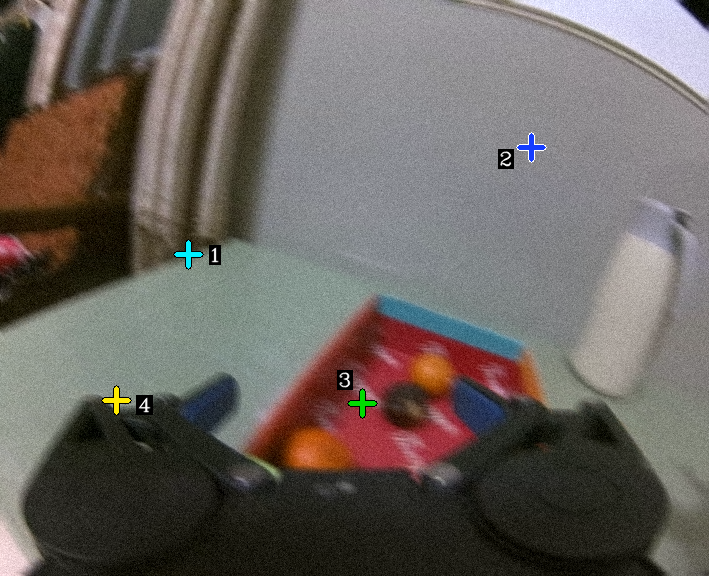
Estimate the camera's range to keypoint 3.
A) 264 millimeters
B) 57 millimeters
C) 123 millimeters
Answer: A
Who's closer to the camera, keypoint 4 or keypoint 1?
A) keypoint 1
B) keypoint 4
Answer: B
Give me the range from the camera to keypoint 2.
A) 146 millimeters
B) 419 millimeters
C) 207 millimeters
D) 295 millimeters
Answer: B
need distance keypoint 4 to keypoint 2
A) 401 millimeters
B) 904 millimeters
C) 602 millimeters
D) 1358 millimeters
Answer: C
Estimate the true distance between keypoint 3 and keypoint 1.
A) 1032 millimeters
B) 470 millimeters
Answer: B
